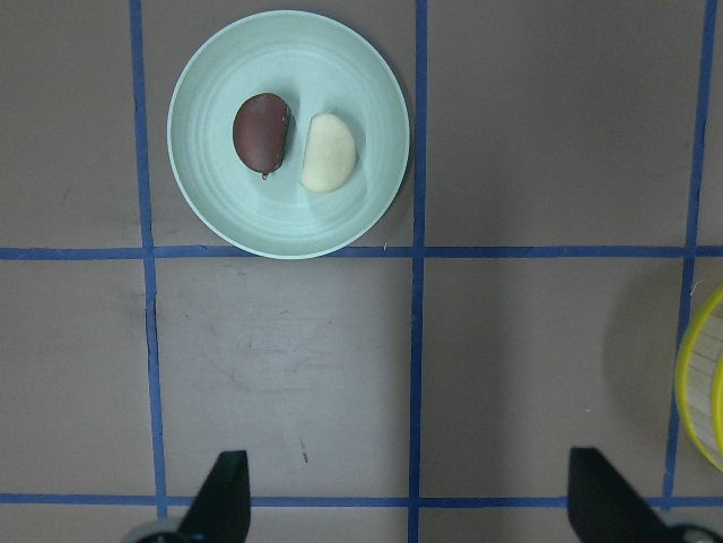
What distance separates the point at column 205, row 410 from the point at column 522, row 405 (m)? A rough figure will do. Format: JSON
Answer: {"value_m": 0.30}
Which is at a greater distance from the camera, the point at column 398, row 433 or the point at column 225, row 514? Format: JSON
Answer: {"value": "point at column 398, row 433"}
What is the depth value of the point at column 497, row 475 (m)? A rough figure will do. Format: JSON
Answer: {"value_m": 0.49}
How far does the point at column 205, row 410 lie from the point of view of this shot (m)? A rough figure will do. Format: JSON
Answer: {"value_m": 0.49}
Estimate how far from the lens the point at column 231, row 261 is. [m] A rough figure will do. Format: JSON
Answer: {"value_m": 0.47}
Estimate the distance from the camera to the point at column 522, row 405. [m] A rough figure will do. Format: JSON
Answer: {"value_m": 0.49}
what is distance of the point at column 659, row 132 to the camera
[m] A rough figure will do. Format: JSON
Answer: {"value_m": 0.45}
